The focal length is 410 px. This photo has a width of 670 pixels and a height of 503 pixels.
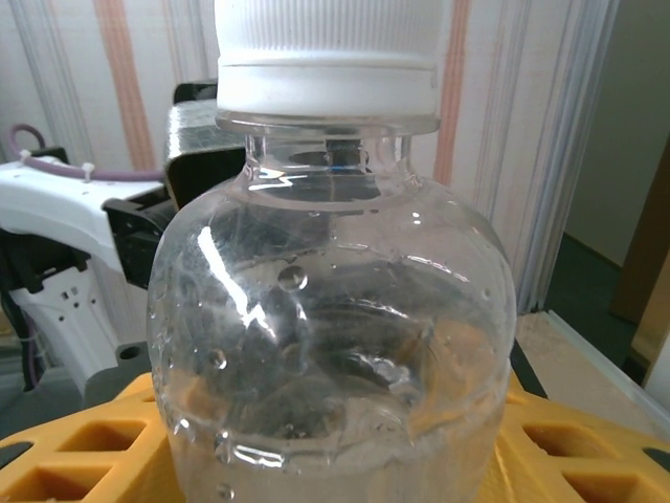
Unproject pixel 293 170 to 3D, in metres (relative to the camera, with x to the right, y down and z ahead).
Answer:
(-0.007, -0.013, 0.070)

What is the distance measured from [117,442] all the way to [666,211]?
220.0 cm

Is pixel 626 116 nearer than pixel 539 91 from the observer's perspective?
No

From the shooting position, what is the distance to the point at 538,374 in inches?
28.88

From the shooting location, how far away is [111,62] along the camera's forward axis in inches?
23.40

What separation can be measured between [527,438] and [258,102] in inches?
2.70

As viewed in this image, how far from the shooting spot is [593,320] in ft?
6.672

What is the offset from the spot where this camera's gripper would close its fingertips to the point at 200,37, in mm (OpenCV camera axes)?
(-195, -345, 508)

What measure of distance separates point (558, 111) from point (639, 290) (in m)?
1.630

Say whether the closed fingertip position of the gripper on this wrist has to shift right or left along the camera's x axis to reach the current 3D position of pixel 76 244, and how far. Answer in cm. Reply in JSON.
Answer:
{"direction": "left", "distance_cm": 19.8}

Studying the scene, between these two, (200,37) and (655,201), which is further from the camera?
(655,201)

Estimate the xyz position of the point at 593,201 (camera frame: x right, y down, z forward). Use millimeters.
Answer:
(1627, -295, 2555)

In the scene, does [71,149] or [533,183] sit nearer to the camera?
[71,149]

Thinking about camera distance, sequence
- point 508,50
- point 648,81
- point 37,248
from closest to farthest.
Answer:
1. point 37,248
2. point 508,50
3. point 648,81

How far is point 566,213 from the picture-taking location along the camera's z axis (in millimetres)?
835

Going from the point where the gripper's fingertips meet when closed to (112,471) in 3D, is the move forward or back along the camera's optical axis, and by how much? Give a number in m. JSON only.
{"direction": "back", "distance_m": 0.036}

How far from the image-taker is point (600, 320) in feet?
6.640

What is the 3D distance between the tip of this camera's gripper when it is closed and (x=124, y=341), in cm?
82.8

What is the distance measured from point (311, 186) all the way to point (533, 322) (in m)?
0.924

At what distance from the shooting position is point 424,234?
2.84 inches

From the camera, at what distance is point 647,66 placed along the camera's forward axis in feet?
6.877

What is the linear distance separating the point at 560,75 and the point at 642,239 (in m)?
1.488

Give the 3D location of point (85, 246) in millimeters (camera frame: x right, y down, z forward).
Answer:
(-188, -2, 311)

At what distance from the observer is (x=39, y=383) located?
705 millimetres

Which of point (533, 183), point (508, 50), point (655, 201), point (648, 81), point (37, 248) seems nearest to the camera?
point (37, 248)

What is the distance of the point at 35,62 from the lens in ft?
1.892

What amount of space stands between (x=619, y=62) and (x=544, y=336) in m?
2.174
